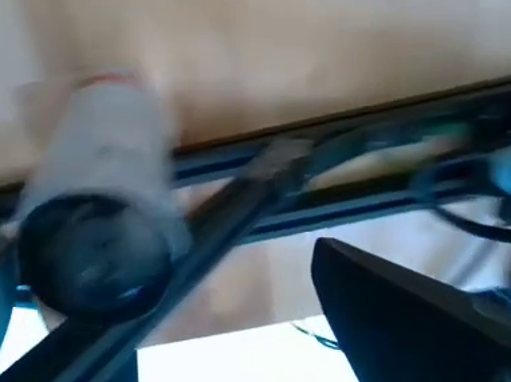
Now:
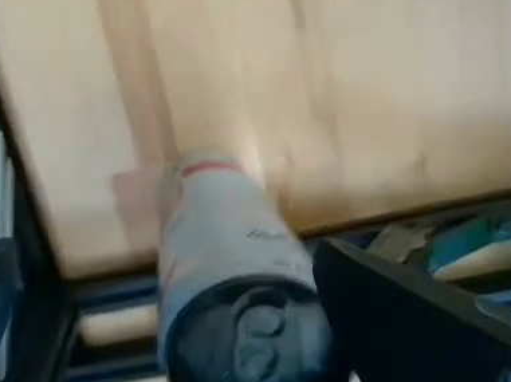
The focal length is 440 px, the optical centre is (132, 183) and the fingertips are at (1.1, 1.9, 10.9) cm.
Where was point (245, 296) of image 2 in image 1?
[80, 209]
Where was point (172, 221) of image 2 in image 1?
[52, 136]
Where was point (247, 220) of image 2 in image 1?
[107, 136]
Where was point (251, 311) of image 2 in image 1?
[86, 223]
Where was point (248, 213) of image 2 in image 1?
[113, 130]
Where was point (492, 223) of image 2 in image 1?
[367, 134]
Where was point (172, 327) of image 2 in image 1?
[21, 238]
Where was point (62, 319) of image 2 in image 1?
out of view
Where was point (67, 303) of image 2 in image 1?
out of view
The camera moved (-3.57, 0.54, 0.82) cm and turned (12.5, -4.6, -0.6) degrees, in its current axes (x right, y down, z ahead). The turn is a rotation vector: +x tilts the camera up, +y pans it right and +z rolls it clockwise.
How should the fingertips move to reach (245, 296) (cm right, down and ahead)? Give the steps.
Match in image 1: (80, 209)
Lens distortion: small
Corrected for the turn = (80, 209) rotated by (-12.5, 4.6, 0.6) degrees = (114, 307)
Disparity in x = 114 - 245 = -131 px
Pixels from centre = 114 - 132 = -18 px
Depth = (focal length * move right - pixels from centre * move ahead) / disparity = (440 * (-3.57) - (-18) * 0.82) / (-131) = (-1570.8 - (-14.76)) / (-131) = -1556.04 / (-131) = 11.9 cm
Right of the camera = (x - centre x) * depth / focal length = (245 - 132) * 11.9 / 440 = 3.1 cm
Down from the camera = (y - centre y) * depth / focal length = (296 - 183) * 11.9 / 440 = 3.1 cm
Offset = (right, down, depth) - fingertips = (3.1, 3.1, 11.9) - (1.1, 1.9, 10.9) = (2.0, 1.2, 1.0) cm
Between the fingers? maybe
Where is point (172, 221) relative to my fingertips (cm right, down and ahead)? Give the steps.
Match in image 1: (52, 136)
Lens distortion: small
Corrected for the turn = (52, 136) rotated by (-12.5, 4.6, 0.6) degrees = (88, 232)
Disparity in x = 88 - 172 = -84 px
Pixels from centre = 88 - 132 = -44 px
Depth = (focal length * move right - pixels from centre * move ahead) / disparity = (440 * (-3.57) - (-44) * 0.82) / (-84) = (-1570.8 - (-36.08)) / (-84) = -1534.72 / (-84) = 18.3 cm
Right of the camera = (x - centre x) * depth / focal length = (172 - 132) * 18.3 / 440 = 1.7 cm
Down from the camera = (y - centre y) * depth / focal length = (221 - 183) * 18.3 / 440 = 1.6 cm
Offset = (right, down, depth) - fingertips = (1.7, 1.6, 18.3) - (1.1, 1.9, 10.9) = (0.6, -0.3, 7.4) cm
Between the fingers? no
